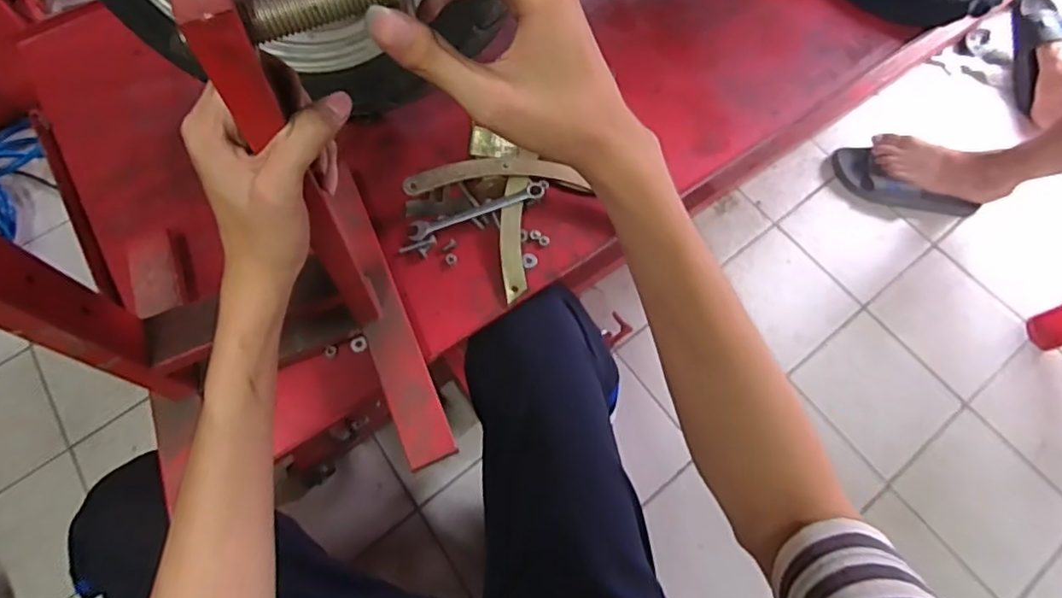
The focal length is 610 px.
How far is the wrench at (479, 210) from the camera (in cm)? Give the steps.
Edge pixels: (410, 233), (546, 186)
Real size parallel to the image plane ≈ 14.1 cm
Size in pixels = √((546 − 410)² + (233 − 186)²) = 144 px
Depth = focal length × real size / size in pixels = 610 × 14.1 / 144 = 59.7 cm
